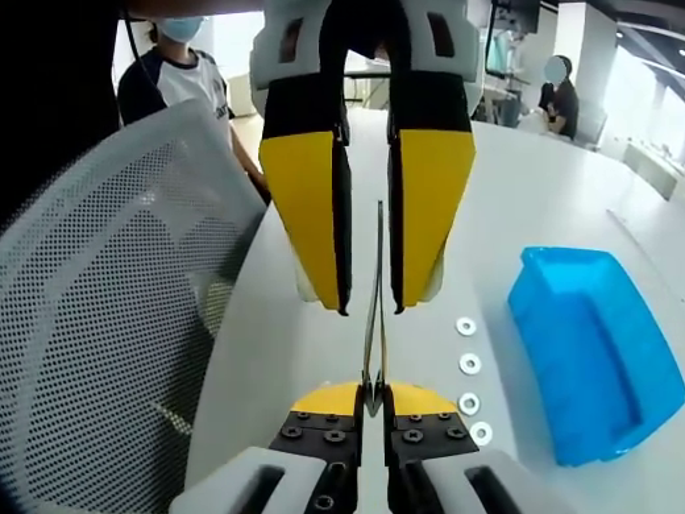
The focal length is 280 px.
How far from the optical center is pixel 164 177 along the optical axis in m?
0.205

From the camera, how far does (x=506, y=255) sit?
0.821 ft

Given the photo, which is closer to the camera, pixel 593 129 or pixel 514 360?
pixel 514 360

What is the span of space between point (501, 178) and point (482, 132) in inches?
11.69

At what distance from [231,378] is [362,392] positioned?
0.352ft

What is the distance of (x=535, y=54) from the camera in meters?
2.298

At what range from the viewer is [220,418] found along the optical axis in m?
0.144

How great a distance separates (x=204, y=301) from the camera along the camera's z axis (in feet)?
0.747

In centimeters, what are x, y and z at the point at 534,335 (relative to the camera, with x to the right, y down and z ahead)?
(13.6, 5.7, 16.0)

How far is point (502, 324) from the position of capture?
189 mm

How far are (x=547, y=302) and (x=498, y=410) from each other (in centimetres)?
8.0

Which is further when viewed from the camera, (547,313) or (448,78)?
(547,313)

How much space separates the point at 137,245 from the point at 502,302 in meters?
0.300

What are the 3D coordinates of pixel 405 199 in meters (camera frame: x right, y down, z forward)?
(0.015, -0.014, 0.064)

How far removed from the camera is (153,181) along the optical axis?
0.195 m

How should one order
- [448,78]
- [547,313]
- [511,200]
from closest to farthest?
[448,78], [547,313], [511,200]

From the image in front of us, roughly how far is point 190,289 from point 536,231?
0.379 m

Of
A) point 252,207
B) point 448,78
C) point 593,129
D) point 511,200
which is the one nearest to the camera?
point 448,78

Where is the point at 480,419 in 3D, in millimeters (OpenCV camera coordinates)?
(83, 103, 137)

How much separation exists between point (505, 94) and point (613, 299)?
2231mm

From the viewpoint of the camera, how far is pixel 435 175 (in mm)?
63

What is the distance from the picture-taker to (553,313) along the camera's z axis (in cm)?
14.0

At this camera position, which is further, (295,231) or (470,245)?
(470,245)
